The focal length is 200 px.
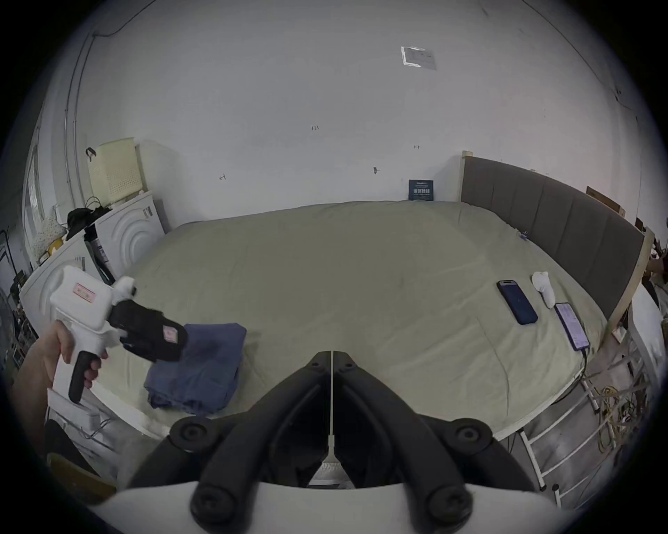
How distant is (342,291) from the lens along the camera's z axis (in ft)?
1.523

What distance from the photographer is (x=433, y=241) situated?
2.067 feet

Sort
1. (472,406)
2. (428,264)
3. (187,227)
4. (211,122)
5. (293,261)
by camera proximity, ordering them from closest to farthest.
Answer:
(472,406), (428,264), (293,261), (211,122), (187,227)

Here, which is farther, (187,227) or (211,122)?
(187,227)

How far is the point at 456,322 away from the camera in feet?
1.160

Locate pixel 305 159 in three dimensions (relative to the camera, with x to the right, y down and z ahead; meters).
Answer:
(-0.168, -0.636, 1.048)

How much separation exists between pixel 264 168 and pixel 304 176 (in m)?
0.252

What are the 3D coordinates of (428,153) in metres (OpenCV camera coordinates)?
(0.593, -0.715, 1.022)

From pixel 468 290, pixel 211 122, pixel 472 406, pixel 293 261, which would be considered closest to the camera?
pixel 472 406

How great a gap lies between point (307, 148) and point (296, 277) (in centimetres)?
87.1

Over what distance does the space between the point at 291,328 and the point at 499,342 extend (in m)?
0.434

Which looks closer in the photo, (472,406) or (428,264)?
(472,406)

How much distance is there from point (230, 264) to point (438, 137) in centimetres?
133.5

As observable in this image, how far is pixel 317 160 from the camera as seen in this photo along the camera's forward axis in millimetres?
1054

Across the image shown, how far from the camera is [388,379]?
0.919 ft

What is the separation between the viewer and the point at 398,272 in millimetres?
508

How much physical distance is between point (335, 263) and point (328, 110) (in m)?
0.930

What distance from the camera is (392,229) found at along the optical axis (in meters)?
0.736

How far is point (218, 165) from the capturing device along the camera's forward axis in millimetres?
1020

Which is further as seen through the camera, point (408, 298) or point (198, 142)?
point (198, 142)

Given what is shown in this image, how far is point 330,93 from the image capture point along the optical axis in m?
0.829

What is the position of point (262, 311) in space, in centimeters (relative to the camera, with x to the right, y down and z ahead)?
(-16.4, 10.0, 42.5)

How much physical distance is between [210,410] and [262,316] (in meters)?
0.235
